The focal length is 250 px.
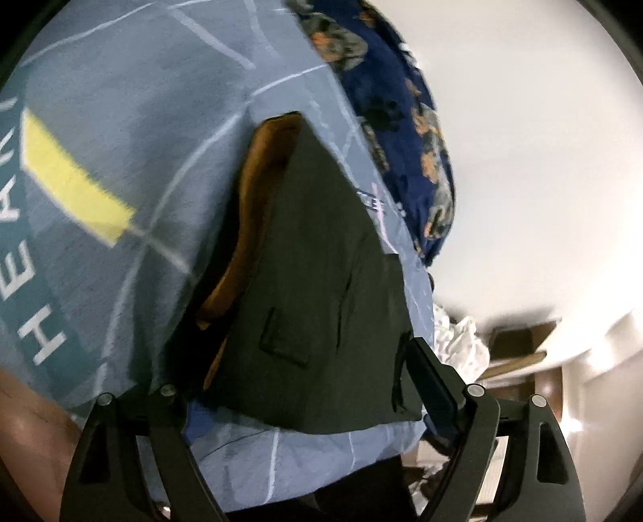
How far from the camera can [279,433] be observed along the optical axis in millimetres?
127

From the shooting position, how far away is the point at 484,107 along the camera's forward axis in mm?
431

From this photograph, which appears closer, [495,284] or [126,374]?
[126,374]

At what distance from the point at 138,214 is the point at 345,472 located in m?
0.258

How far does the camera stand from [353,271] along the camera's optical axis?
18.3cm

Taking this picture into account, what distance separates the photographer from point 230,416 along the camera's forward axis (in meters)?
0.101

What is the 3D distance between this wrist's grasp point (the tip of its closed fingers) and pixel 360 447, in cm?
18.3

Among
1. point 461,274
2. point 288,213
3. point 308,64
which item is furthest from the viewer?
point 461,274

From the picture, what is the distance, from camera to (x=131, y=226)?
2.98 inches

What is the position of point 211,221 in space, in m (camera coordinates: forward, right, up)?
(0.109, -0.053, 0.024)

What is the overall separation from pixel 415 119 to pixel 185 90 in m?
0.442

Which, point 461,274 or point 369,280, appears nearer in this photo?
point 369,280

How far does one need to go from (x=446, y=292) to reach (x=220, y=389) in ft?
4.269

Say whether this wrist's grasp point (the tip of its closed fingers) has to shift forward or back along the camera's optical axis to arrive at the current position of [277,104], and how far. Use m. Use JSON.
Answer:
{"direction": "forward", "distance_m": 0.044}

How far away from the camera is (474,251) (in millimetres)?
892

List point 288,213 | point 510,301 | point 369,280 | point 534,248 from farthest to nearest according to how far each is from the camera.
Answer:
point 510,301 > point 534,248 > point 369,280 > point 288,213

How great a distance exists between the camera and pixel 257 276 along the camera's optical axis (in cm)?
9.9

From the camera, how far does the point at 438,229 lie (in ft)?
2.007

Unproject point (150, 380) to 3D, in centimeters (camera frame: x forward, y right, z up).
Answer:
(7.4, -6.8, -4.3)

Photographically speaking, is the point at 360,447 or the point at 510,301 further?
the point at 510,301

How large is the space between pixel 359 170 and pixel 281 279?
0.954 feet

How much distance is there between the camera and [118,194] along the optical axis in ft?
0.231

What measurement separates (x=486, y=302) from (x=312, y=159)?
146.1cm

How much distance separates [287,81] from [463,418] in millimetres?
285

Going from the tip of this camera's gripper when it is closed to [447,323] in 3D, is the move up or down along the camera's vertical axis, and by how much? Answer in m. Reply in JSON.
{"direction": "down", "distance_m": 0.243}

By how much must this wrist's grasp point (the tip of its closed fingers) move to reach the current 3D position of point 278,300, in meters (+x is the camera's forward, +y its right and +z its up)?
(-0.020, -0.020, 0.022)

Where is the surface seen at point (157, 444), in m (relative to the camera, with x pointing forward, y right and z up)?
(0.044, -0.045, -0.047)
